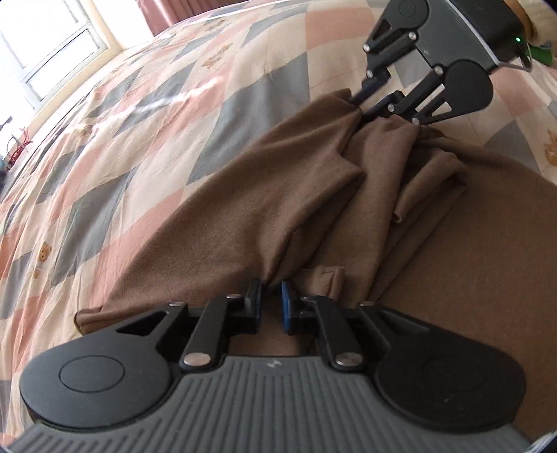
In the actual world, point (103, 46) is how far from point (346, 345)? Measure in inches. About 103.6 inches
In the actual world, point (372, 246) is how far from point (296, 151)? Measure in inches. About 3.6 inches
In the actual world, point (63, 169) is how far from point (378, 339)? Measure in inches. About 24.9 inches
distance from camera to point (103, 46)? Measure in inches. About 59.2 inches
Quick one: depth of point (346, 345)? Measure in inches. About 2.6 inches
